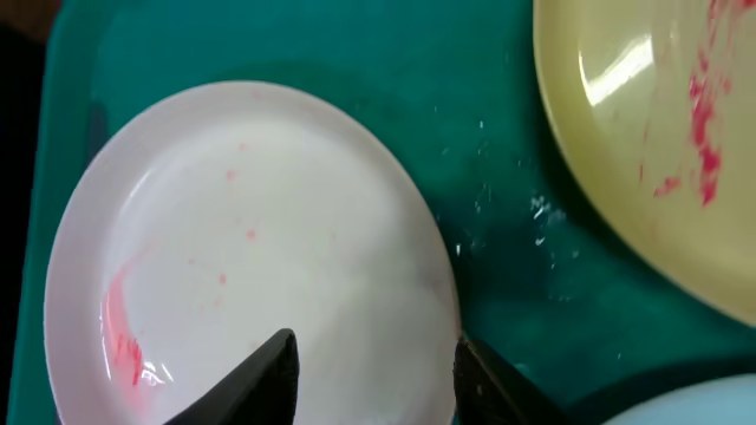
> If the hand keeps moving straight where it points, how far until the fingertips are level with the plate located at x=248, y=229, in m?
0.079
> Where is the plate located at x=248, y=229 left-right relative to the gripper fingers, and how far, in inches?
left by 2.2
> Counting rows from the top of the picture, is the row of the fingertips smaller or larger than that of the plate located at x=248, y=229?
larger
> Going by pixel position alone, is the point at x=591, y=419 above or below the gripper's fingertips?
below
